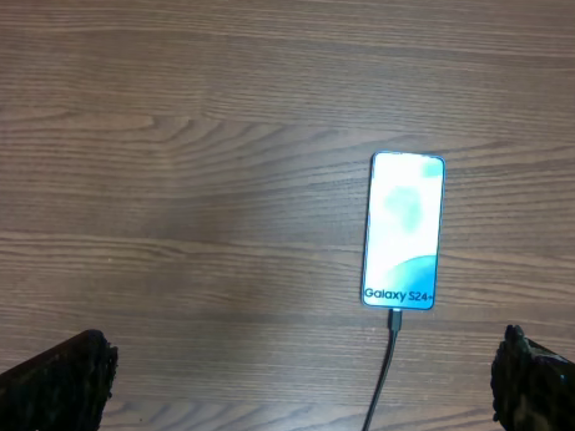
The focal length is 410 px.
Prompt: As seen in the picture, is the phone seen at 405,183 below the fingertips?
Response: No.

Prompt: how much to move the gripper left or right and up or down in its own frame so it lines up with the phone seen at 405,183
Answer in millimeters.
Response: The gripper should go 98 millimeters to the right and 84 millimeters down.

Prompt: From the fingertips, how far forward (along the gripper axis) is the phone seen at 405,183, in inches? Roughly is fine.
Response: 12 inches more.

